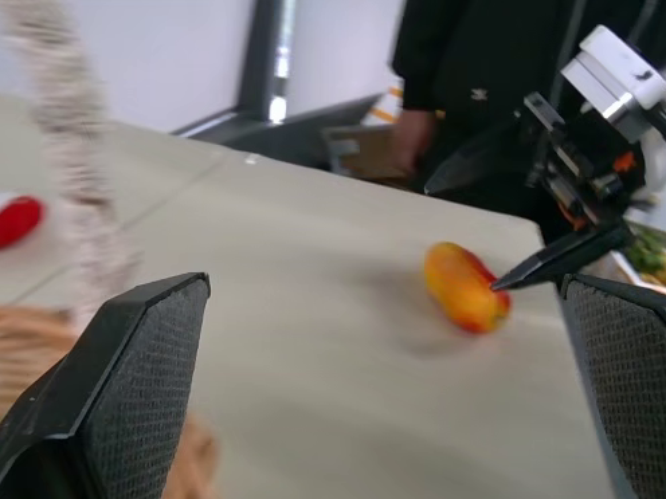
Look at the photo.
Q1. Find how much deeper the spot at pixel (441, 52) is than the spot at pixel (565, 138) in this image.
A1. With the spot at pixel (565, 138) set to zero depth, the spot at pixel (441, 52) sits at 0.554 m.

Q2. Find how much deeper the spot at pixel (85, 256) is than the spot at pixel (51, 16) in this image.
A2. With the spot at pixel (51, 16) set to zero depth, the spot at pixel (85, 256) sits at 0.041 m.

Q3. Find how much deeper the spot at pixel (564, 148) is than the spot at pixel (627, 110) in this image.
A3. With the spot at pixel (627, 110) set to zero depth, the spot at pixel (564, 148) sits at 0.043 m.

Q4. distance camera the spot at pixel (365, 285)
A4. The distance between the lens and the spot at pixel (365, 285) is 0.440 m.

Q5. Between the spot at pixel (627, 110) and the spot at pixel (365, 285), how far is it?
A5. The spot at pixel (365, 285) and the spot at pixel (627, 110) sit about 0.237 m from each other.

